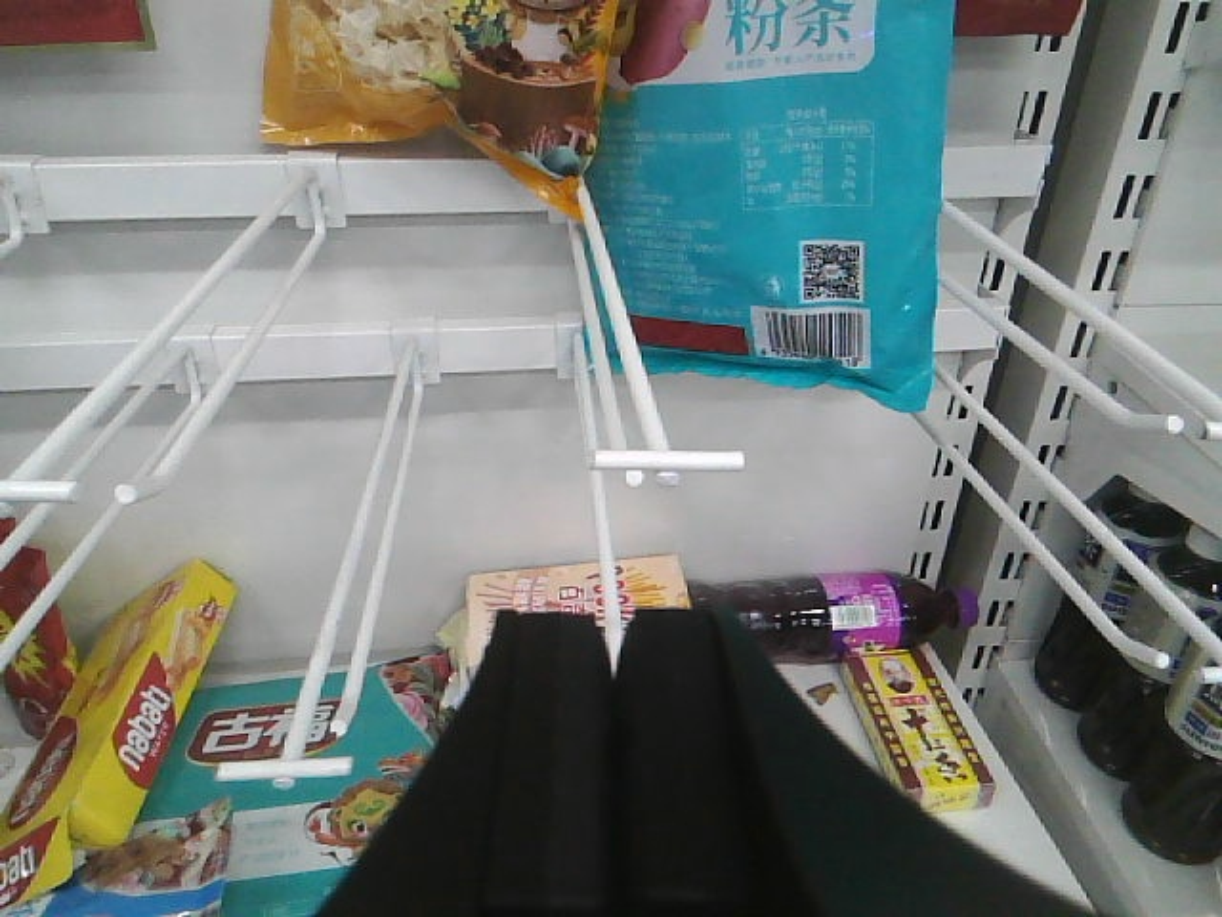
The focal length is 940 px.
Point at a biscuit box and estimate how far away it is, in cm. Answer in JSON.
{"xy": [927, 753], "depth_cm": 60.2}
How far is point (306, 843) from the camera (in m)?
0.502
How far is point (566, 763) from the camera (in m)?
0.087
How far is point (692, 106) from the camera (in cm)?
41.5
